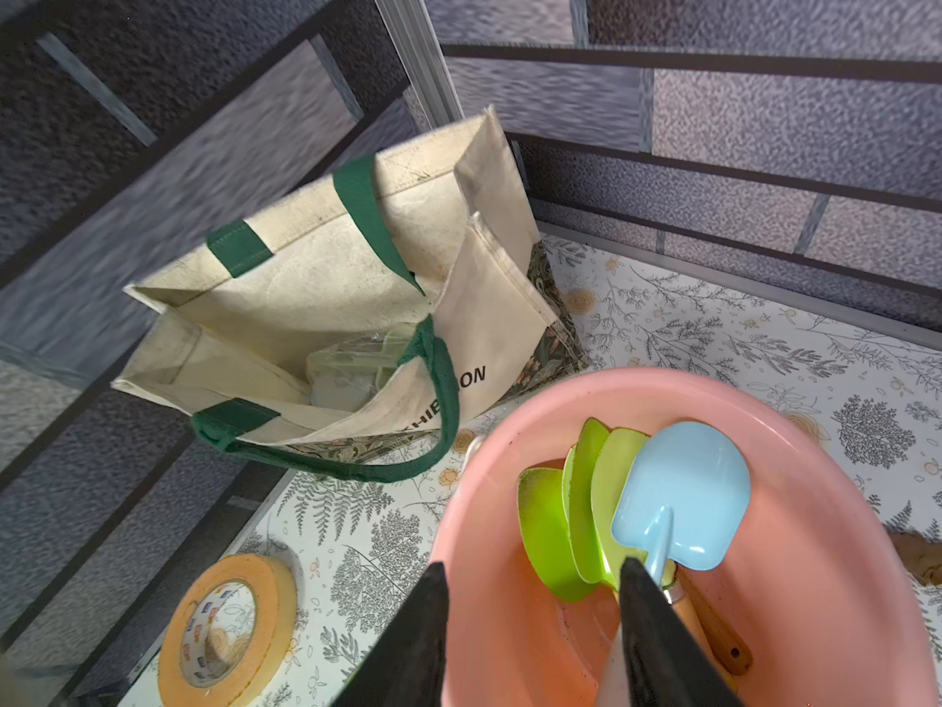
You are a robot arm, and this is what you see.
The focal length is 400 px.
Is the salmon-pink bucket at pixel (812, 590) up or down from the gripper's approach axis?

Move down.

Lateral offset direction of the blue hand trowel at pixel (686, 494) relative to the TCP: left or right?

Right, no doubt.

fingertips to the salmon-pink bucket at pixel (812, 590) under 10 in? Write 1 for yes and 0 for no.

1

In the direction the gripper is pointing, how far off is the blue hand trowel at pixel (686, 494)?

About 109 mm, forward only.

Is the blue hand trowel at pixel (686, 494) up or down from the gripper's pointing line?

You'd move down.

